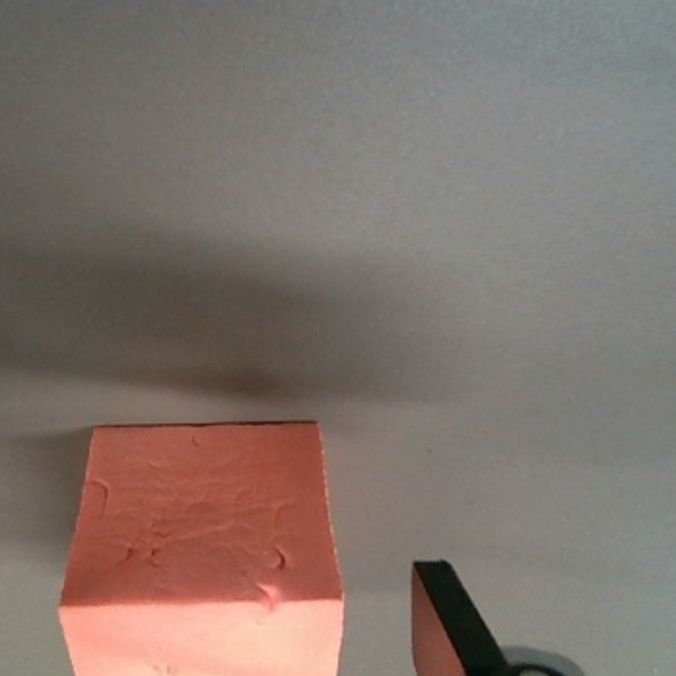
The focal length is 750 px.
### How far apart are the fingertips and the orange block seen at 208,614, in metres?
Something like 0.009 m.

